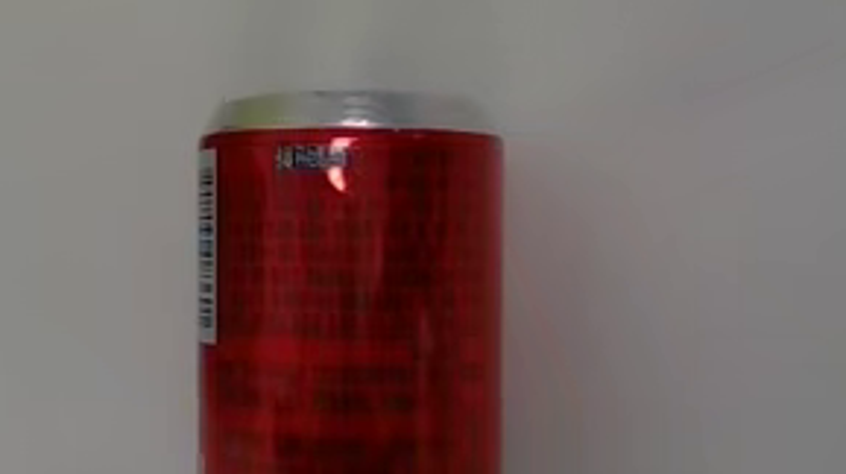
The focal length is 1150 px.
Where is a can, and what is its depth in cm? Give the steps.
Position in the image: (346, 425)
Endpoints: (200, 428), (502, 428)
Apparent size = 502 - 200 = 302 px
True size: about 4.9 cm
Depth = focal length * true size / apparent size = 1150 * 4.9 / 302 = 18.7 cm
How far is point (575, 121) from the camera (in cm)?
20.5
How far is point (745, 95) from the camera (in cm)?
19.1
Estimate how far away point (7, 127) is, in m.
0.270
